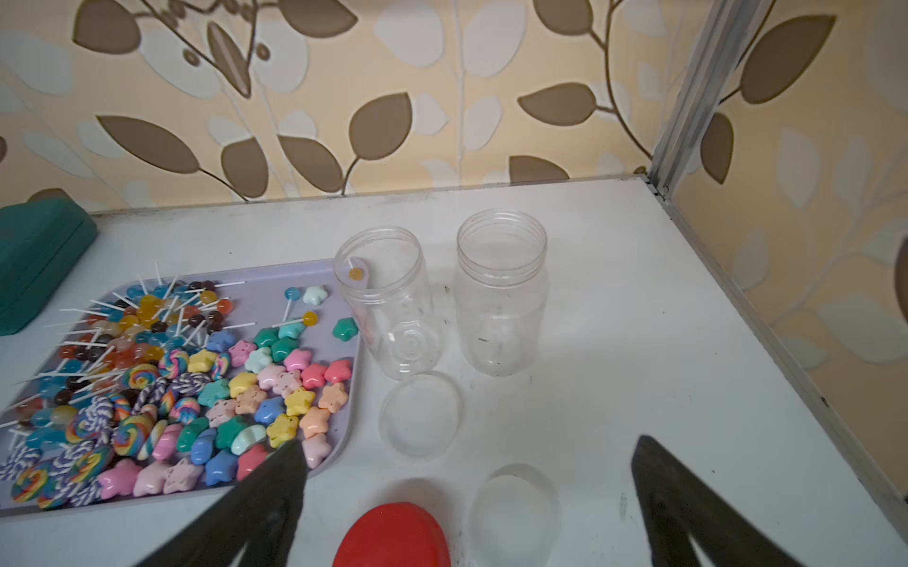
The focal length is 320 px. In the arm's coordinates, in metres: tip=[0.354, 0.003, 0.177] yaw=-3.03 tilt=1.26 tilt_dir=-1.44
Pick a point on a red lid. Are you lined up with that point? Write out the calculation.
Red lid: pixel (395, 536)
Spot straight below the gripper: (478, 549)
Offset right in the picture ~ -0.050 m
Offset up in the picture ~ 0.003 m
Picture right, in the arm's axes = (cos(yaw), sin(yaw)) = (cos(-3.03), sin(-3.03)) = (-0.994, -0.111)
Picture up, in the arm's axes = (-sin(yaw), cos(yaw)) = (0.111, -0.994)
Move = offset right * picture right + offset up * picture up = -0.050 * (-0.994, -0.111) + 0.003 * (0.111, -0.994) = (0.050, 0.003) m
Goal = tip + move = (0.354, 0.003) + (0.050, 0.003) = (0.404, 0.006) m
Distance to move = sqrt(0.050**2 + 0.003**2) = 0.050 m
Lined up (within 0.02 m)? 0.050 >= 0.02, so no
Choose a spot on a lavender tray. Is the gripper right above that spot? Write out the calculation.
Lavender tray: pixel (257, 298)
Spot straight below the gripper: (478, 549)
Offset right in the picture ~ -0.254 m
Offset up in the picture ~ 0.216 m
Picture right, in the arm's axes = (cos(yaw), sin(yaw)) = (cos(-3.03), sin(-3.03)) = (-0.994, -0.111)
Picture up, in the arm's axes = (-sin(yaw), cos(yaw)) = (0.111, -0.994)
Move = offset right * picture right + offset up * picture up = -0.254 * (-0.994, -0.111) + 0.216 * (0.111, -0.994) = (0.276, -0.187) m
Goal = tip + move = (0.354, 0.003) + (0.276, -0.187) = (0.630, -0.184) m
Distance to move = sqrt(0.276**2 + (-0.187)**2) = 0.333 m
Lined up (within 0.02 m)? 0.333 >= 0.02, so no
